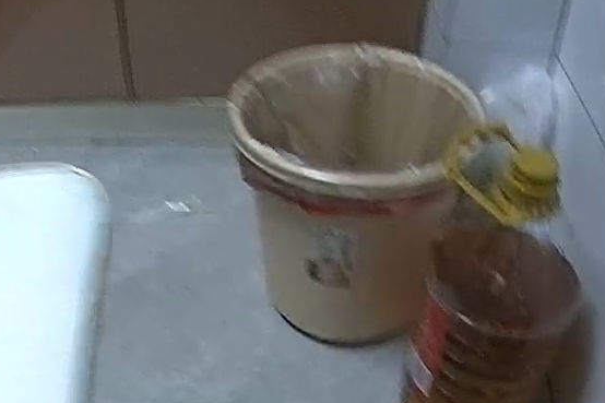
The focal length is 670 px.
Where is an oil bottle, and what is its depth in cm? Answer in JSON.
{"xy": [503, 294], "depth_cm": 60.4}
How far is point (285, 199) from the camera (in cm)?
65.7
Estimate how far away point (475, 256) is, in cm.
62.3
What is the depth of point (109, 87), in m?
0.990
